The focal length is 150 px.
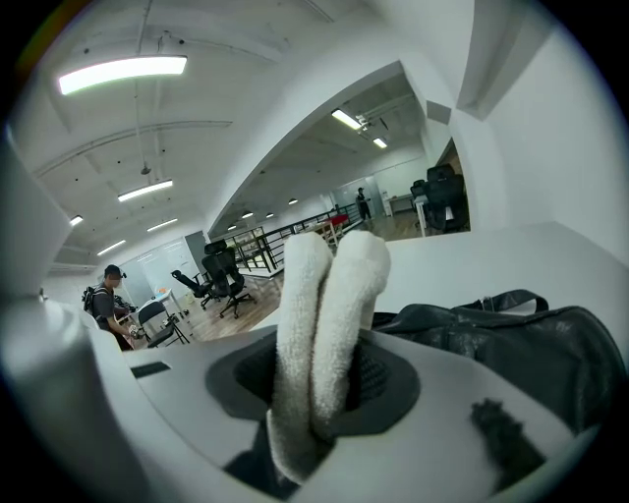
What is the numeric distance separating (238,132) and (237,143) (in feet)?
0.752

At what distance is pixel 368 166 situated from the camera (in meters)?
5.074

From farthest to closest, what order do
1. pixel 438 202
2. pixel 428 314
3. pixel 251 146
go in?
1. pixel 251 146
2. pixel 438 202
3. pixel 428 314

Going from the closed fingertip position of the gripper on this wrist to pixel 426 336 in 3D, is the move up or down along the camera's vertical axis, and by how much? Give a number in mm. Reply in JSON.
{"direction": "down", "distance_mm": 34}

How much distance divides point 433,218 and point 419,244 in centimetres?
162.2

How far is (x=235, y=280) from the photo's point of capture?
2.108 meters

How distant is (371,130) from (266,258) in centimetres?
453.4

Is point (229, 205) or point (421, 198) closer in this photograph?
point (421, 198)

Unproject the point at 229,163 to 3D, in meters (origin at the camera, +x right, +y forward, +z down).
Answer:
(-1.934, 2.688, -1.981)

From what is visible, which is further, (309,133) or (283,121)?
(309,133)

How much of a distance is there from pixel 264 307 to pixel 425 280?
2.221 meters

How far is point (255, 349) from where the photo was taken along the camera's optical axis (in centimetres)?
6.7

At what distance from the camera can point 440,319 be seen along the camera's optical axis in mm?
134

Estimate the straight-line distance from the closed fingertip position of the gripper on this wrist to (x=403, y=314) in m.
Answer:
0.144

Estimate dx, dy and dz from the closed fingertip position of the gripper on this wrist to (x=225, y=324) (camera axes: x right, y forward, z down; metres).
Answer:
(-1.386, 1.806, 1.030)

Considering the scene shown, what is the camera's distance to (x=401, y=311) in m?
0.185

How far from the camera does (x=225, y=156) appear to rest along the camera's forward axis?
2693 mm

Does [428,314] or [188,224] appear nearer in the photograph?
[428,314]

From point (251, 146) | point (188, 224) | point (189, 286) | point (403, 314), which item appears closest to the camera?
point (403, 314)

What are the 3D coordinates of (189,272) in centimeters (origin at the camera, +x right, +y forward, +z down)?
(-536.0, 503.8, 80.5)

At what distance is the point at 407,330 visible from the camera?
144mm

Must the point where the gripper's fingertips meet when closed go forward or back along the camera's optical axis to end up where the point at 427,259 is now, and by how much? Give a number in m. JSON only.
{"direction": "forward", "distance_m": 0.291}

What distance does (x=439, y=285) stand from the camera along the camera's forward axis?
27.7 centimetres

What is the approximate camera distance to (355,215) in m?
5.264

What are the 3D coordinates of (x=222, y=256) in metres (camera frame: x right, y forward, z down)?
(-1.381, 1.945, 0.051)

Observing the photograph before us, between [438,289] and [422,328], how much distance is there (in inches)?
7.82

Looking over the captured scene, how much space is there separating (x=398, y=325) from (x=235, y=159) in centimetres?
355.7
